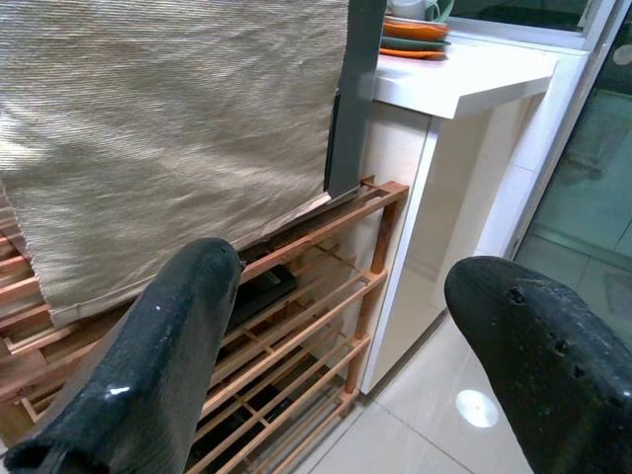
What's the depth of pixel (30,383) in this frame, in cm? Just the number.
28.4
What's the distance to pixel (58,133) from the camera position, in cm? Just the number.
24.8
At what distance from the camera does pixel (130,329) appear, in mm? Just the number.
62
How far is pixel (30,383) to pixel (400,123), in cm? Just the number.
55.4
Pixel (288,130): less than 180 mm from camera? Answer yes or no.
no
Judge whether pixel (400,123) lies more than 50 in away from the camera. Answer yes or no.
no
